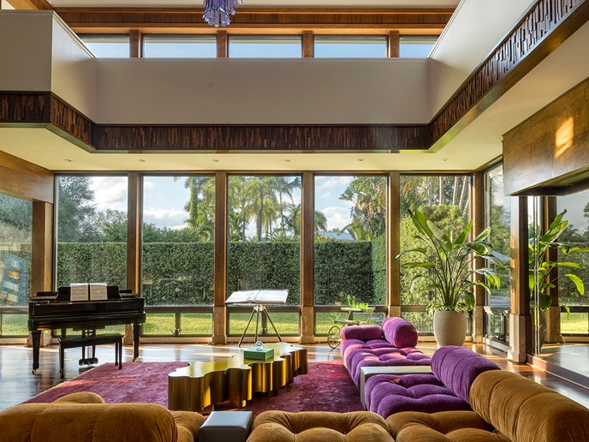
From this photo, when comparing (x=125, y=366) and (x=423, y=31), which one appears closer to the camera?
(x=125, y=366)

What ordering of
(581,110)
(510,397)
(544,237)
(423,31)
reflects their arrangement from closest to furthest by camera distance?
(510,397), (581,110), (544,237), (423,31)

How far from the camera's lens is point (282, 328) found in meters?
9.33

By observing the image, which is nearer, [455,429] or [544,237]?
[455,429]

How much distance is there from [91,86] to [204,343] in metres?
4.59

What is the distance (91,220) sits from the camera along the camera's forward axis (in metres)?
9.54

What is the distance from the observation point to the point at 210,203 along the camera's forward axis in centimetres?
952

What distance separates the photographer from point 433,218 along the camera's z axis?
30.4 ft

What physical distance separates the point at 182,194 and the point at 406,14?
4.97 m

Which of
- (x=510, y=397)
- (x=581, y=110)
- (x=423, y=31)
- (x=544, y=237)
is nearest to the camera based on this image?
(x=510, y=397)

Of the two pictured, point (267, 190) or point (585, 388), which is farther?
point (267, 190)

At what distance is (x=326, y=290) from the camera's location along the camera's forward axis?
933 centimetres

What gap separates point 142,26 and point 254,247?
417cm

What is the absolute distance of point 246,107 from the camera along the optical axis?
296 inches

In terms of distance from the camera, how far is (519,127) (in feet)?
20.4

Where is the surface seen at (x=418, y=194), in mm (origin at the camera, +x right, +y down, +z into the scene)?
(2234, -471, 9291)

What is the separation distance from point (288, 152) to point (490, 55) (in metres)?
3.46

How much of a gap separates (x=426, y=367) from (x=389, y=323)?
1.89m

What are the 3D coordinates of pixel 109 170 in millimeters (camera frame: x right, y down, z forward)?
(-3292, -907, 9427)

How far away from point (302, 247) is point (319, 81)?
3077mm

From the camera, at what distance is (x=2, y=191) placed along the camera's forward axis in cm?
800

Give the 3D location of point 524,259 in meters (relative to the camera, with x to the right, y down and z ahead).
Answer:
(3.10, 0.51, 6.87)

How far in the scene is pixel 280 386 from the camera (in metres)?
5.59
